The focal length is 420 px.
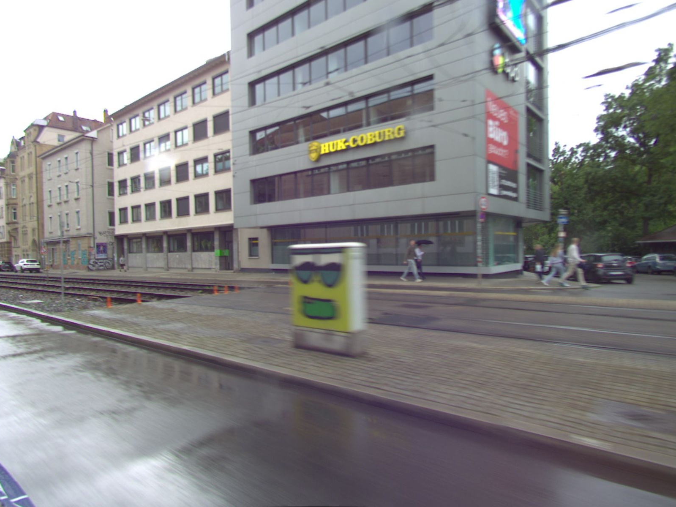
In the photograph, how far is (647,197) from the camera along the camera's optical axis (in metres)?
38.5

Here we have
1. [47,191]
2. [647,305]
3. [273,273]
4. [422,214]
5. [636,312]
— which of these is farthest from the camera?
[47,191]

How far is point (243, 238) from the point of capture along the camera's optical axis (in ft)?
104

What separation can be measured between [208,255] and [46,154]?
3506 cm

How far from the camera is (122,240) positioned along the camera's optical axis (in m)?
46.1

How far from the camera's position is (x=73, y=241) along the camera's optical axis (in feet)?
159

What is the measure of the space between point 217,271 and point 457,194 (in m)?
20.5

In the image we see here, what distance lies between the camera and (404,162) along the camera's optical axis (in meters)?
23.3

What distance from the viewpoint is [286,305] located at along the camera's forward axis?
9876 mm

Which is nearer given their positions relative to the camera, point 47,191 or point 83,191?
point 83,191

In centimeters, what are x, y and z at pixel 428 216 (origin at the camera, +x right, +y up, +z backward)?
(463, 187, -2203)

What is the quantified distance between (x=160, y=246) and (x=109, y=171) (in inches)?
611

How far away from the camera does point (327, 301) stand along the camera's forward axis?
10.3m

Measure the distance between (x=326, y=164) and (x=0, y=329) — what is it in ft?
57.6

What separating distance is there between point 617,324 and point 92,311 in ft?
34.1

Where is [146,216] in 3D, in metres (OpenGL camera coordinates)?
(-19.28, 3.63, -41.58)

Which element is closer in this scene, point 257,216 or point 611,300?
point 611,300

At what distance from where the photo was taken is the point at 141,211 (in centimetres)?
4181

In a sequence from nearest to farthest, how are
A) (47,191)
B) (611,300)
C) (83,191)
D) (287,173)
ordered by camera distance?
(611,300) → (287,173) → (83,191) → (47,191)

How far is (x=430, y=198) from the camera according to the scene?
61.6 feet

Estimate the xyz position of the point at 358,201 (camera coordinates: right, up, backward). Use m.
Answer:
(0.99, 2.53, -21.26)

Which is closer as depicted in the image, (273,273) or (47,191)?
(273,273)

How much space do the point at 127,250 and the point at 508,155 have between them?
1526 inches
